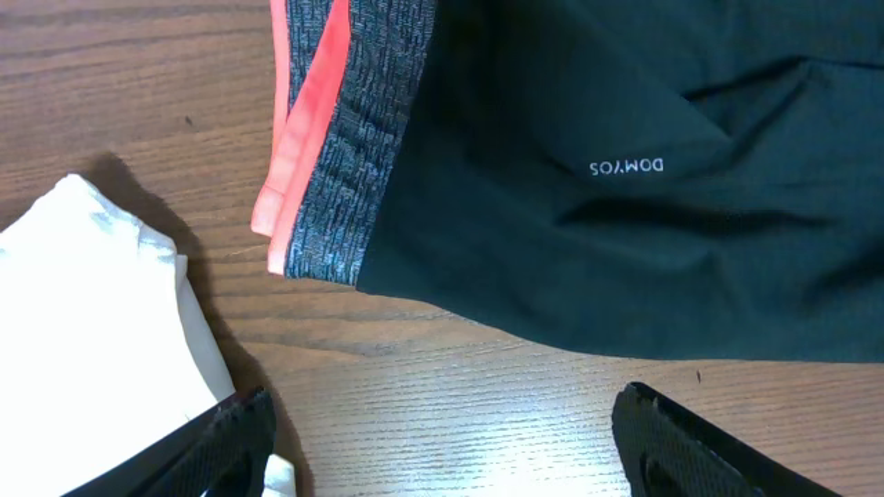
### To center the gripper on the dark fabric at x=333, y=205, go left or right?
left

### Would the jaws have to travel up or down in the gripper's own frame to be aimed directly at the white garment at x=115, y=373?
down

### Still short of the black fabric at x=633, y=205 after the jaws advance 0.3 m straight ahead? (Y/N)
N

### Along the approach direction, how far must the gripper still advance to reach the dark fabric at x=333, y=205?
0.137 m

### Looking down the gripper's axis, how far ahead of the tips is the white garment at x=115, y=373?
0.096 m

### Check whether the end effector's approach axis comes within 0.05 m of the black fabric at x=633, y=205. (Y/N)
N

